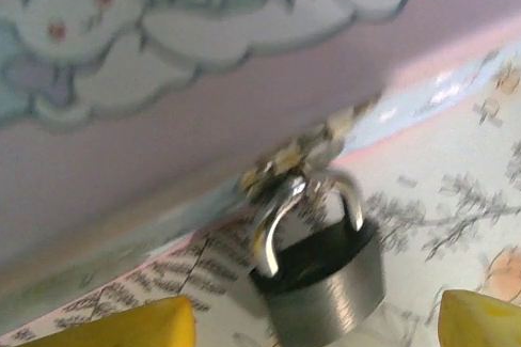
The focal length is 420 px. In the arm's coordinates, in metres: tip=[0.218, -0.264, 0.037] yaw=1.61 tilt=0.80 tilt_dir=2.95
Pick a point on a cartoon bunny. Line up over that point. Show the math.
Cartoon bunny: pixel (68, 22)
Spot straight below the gripper: (317, 315)
Offset right in the image ≈ -0.042 m
Offset up in the image ≈ 0.034 m
Image right, in the arm's axes = (cos(yaw), sin(yaw)) = (cos(1.61), sin(1.61)) = (-0.039, 0.999)
Image up, in the arm's axes = (-sin(yaw), cos(yaw)) = (-0.999, -0.039)
Move = offset right * image right + offset up * image up = -0.042 * (-0.039, 0.999) + 0.034 * (-0.999, -0.039) = (-0.032, -0.043) m
New position = tip + move = (0.218, -0.264) + (-0.032, -0.043) = (0.186, -0.307) m
Distance to move = sqrt((-0.032)^2 + (-0.043)^2) = 0.054 m
Lined up to begin with (within 0.02 m)? 0.054 >= 0.02, so no
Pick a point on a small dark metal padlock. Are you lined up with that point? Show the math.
Small dark metal padlock: pixel (320, 285)
Spot straight below the gripper: (317, 315)
Offset right in the image ≈ -0.001 m
Offset up in the image ≈ 0.006 m
Image right, in the arm's axes = (cos(yaw), sin(yaw)) = (cos(1.61), sin(1.61)) = (-0.039, 0.999)
Image up, in the arm's axes = (-sin(yaw), cos(yaw)) = (-0.999, -0.039)
Move = offset right * image right + offset up * image up = -0.001 * (-0.039, 0.999) + 0.006 * (-0.999, -0.039) = (-0.006, -0.001) m
New position = tip + move = (0.218, -0.264) + (-0.006, -0.001) = (0.212, -0.265) m
Distance to move = sqrt((-0.006)^2 + (-0.001)^2) = 0.006 m
Lined up (within 0.02 m)? 0.006 < 0.02, so yes
